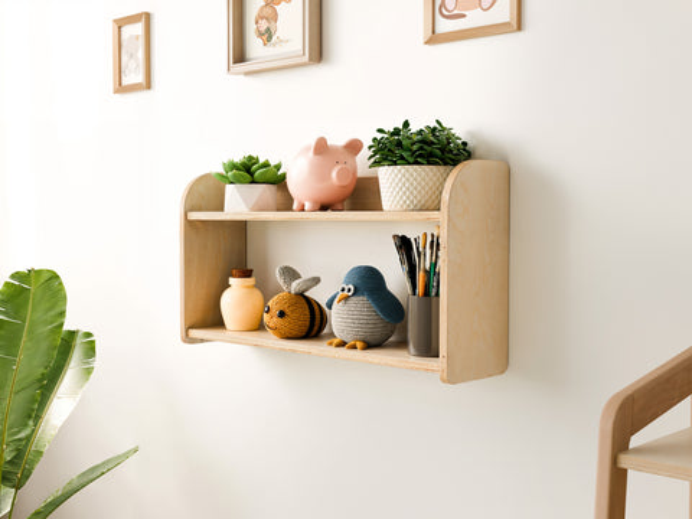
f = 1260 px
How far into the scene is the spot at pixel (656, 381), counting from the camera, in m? approx. 1.741 m
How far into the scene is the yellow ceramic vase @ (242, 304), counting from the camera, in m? approx. 2.452 m
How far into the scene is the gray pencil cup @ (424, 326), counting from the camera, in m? approx. 2.183 m
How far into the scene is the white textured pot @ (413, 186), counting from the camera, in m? approx. 2.159 m
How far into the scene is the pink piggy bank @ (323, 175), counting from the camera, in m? approx. 2.274 m
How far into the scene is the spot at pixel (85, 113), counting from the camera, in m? approx. 2.920 m
